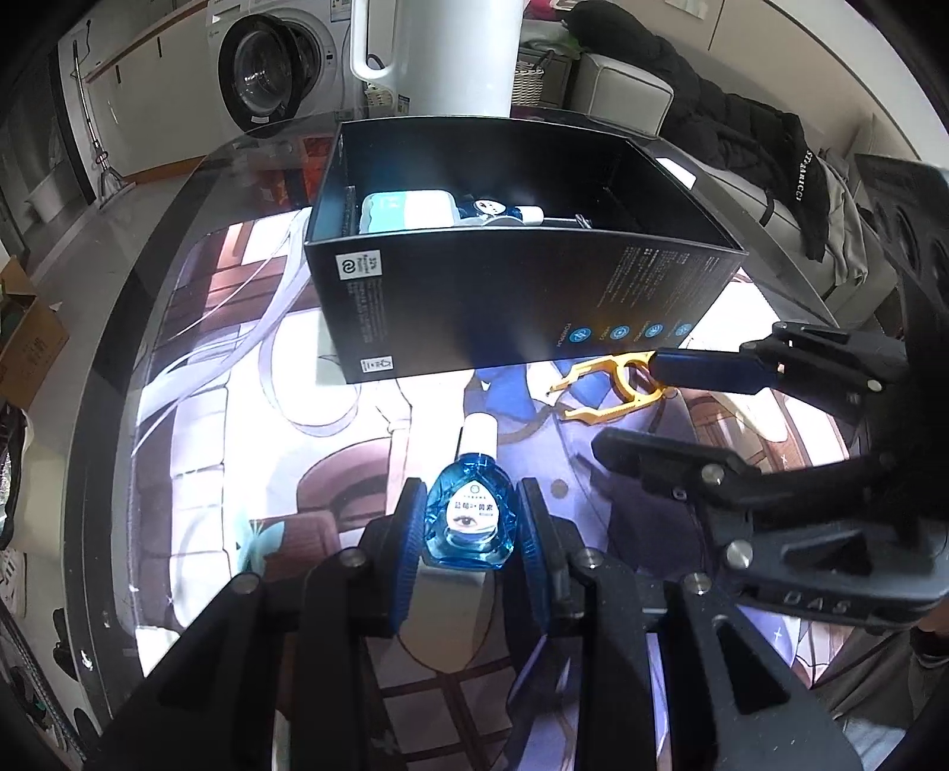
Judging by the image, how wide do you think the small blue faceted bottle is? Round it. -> about 3 centimeters
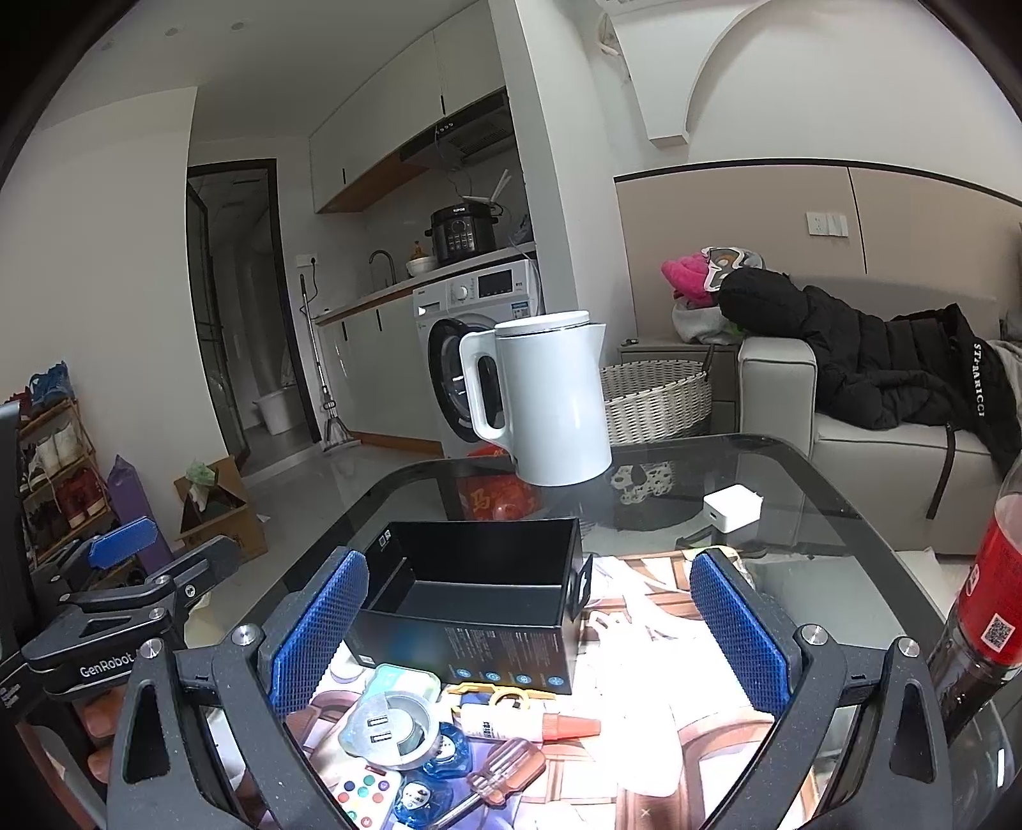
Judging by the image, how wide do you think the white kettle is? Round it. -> about 19 centimeters
